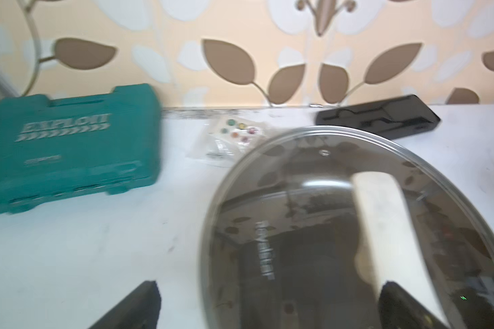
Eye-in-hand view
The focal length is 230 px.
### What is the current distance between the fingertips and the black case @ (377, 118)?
44 cm

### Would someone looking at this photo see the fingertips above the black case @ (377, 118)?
no

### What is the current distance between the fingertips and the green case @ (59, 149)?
38 cm

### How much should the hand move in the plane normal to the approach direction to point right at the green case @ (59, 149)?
left 30 cm / down 4 cm

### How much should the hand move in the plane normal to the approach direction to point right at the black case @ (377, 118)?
right 22 cm / down 4 cm

